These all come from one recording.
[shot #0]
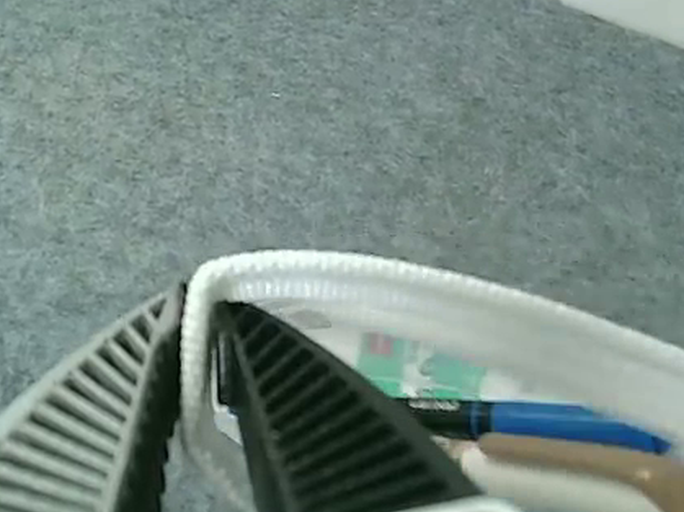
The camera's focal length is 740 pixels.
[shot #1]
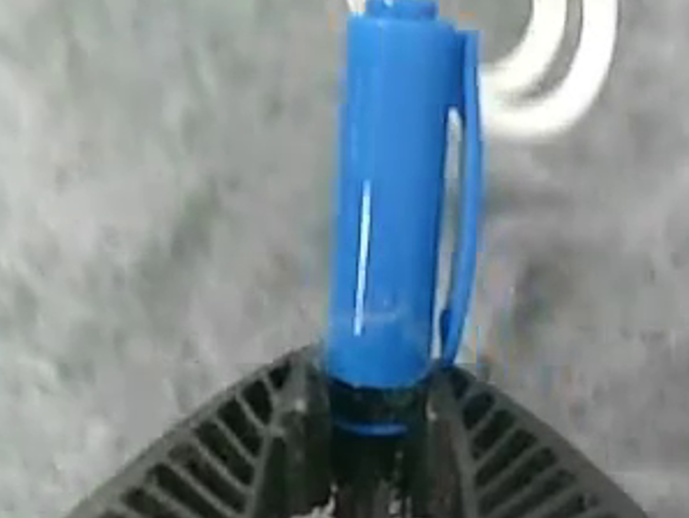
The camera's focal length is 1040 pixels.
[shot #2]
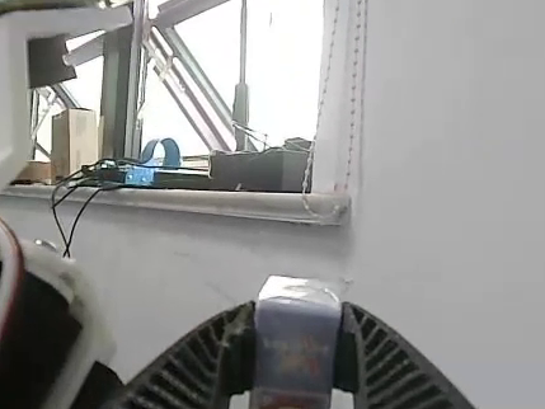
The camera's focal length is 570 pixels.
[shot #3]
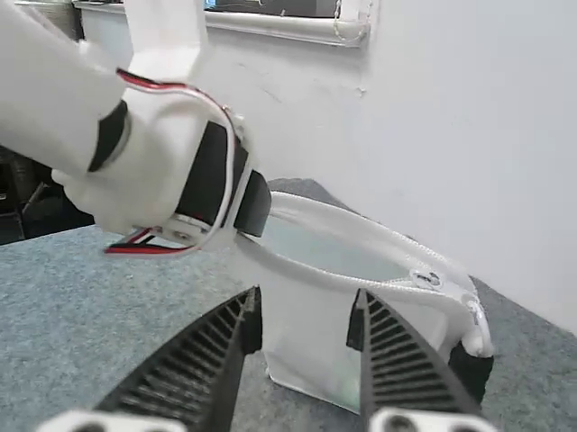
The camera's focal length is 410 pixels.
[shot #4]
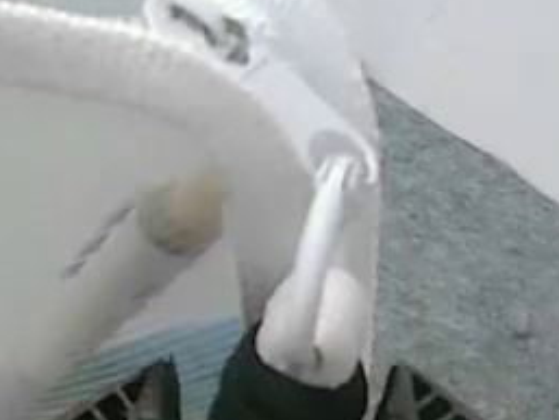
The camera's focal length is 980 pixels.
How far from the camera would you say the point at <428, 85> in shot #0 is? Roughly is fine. 36cm
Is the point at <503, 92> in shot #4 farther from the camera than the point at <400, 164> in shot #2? no
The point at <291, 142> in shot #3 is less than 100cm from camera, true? yes
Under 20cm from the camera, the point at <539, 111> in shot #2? no
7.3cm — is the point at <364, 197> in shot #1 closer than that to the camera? no
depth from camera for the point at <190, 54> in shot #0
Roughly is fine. 35cm
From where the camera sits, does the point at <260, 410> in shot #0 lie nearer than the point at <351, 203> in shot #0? yes
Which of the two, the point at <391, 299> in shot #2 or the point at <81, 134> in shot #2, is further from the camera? the point at <81, 134> in shot #2
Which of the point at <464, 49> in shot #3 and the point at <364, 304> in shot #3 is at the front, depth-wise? the point at <364, 304> in shot #3
